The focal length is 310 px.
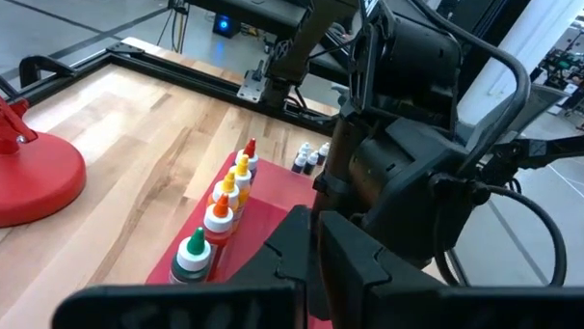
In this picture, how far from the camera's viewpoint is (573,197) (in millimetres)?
3508

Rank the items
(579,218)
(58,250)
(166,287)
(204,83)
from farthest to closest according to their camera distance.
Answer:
(579,218) → (204,83) → (58,250) → (166,287)

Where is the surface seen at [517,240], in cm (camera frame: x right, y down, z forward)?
(176.5, 59.5, 242.7)

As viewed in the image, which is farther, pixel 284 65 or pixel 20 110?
pixel 284 65

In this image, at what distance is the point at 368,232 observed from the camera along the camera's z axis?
0.182 meters

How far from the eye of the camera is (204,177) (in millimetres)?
488

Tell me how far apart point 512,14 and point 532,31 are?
3.680 meters

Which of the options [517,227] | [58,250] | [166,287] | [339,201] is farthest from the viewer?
[517,227]

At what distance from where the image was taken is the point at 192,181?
1.544ft

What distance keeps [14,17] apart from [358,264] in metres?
3.521

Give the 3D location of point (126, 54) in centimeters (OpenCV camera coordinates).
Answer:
(-36.8, -24.5, 68.7)

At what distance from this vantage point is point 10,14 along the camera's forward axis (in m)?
2.503

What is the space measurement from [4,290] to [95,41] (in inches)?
117.31

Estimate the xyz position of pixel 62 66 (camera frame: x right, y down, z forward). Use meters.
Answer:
(-0.402, -0.172, 0.537)

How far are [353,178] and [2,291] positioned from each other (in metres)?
0.327

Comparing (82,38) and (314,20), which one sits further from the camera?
(82,38)

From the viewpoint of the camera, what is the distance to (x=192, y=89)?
694mm

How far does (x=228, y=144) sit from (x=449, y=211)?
45.5cm

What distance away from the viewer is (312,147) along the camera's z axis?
0.676 metres

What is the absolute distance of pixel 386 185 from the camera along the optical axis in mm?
177

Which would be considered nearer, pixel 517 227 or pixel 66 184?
pixel 66 184

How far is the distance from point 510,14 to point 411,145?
1.882ft

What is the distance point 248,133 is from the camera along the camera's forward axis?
0.629 metres
